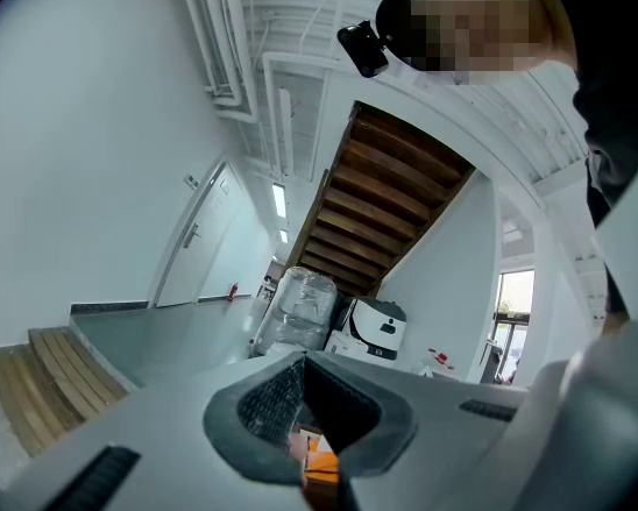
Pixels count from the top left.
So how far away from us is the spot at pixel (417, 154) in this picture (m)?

1.385 m

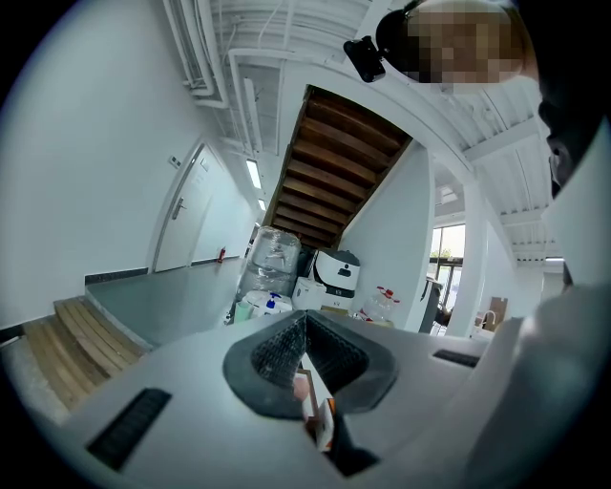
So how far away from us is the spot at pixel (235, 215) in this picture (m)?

3.767 m

